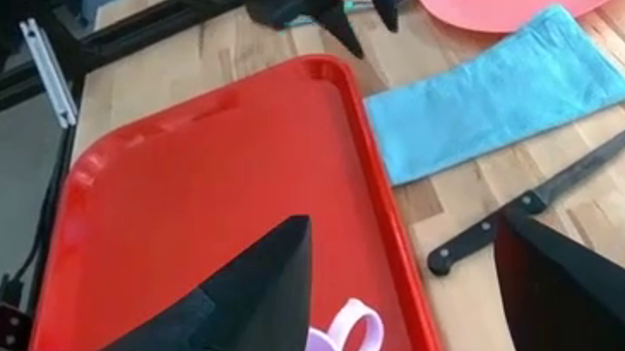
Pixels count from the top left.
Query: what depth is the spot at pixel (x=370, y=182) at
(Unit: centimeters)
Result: It's 50.5 centimeters away.
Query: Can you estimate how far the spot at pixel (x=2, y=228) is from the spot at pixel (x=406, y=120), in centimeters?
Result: I get 199.9 centimeters.
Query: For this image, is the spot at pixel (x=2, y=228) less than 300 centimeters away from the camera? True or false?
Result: True.
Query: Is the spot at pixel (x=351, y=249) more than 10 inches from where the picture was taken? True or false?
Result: True.
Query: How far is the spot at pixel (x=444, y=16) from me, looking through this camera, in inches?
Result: Approximately 23.9 inches.
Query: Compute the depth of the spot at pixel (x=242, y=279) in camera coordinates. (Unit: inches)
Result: Approximately 3.1 inches.
